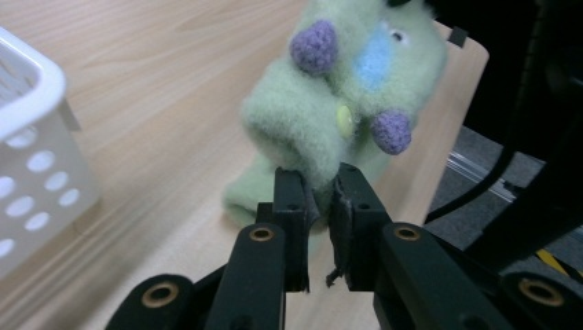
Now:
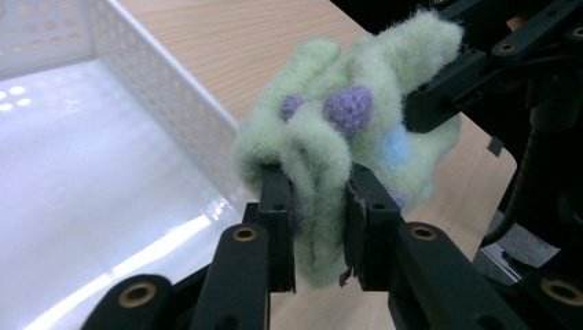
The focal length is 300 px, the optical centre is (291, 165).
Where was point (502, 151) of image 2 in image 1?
[467, 41]
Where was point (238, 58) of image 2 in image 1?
out of view
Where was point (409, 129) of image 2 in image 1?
moved
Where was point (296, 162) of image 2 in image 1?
moved
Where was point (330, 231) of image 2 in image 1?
moved
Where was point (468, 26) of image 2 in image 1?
moved
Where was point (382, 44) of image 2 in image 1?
moved
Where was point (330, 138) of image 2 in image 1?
moved
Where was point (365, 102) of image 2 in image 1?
moved
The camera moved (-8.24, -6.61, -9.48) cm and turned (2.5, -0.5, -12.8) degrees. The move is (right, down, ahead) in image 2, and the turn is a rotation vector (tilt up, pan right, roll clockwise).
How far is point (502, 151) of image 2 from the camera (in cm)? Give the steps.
In image 1: (467, 41)
Lens distortion: small
Without the rotation = (467, 41) rotated by (-2.5, 0.5, 12.8) degrees = (490, 97)
Parallax in y = 97 − 151 = -54 px
Pixels from centre = 97 − 165 = -68 px
Depth = (focal length × move down − pixels from centre × move ahead) ÷ parallax = (300 × (-6.61) − (-68) × (-9.48)) ÷ (-54) = (-1983 − 644.64) ÷ (-54) = -2627.64 ÷ (-54) = 48.7 cm
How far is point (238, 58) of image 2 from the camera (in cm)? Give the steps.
In image 1: out of view, so can't triangulate
Depth ≈ 38.7 cm
